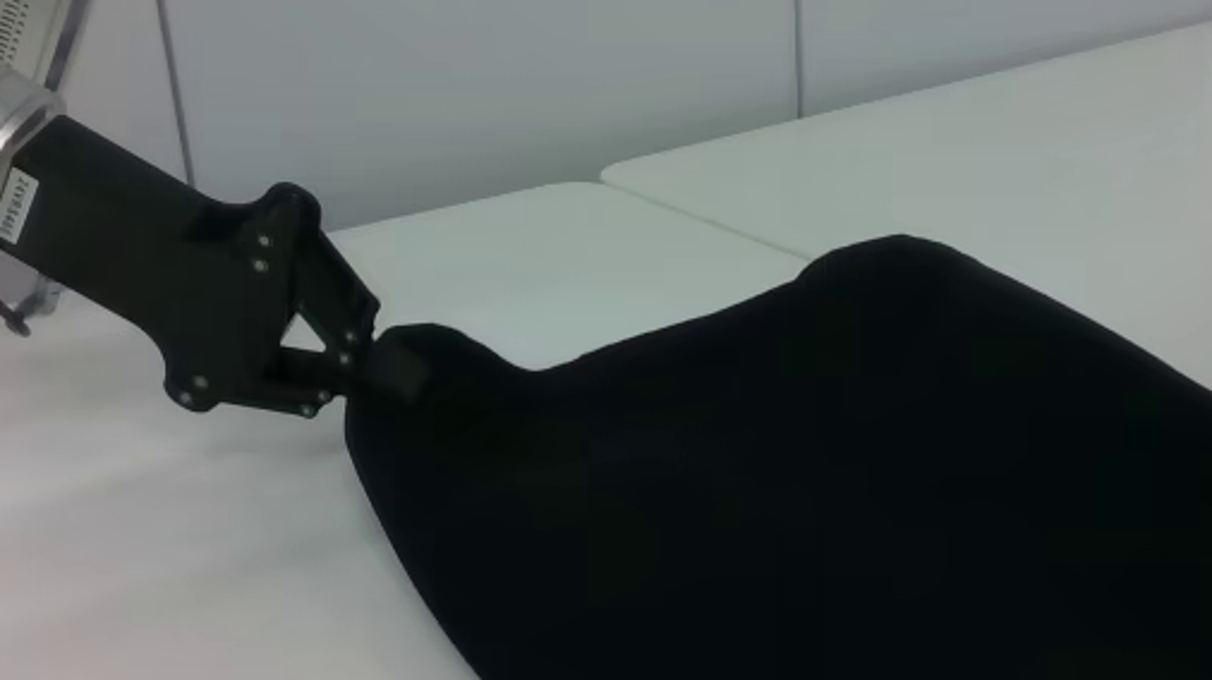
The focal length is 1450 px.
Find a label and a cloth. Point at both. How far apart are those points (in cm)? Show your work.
Label: pixel (20, 190), depth ≈ 45.6 cm
Cloth: pixel (882, 508), depth ≈ 44.0 cm
Difference across the image ≈ 28.3 cm
Depth difference = 45.6 − 44.0 = 1.6 cm
Total distance = √(difference across the image² + depth difference²) = √(28.3² + 1.6²) = 28.3 cm
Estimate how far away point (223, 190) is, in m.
0.801
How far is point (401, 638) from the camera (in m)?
0.395
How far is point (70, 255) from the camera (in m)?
0.458
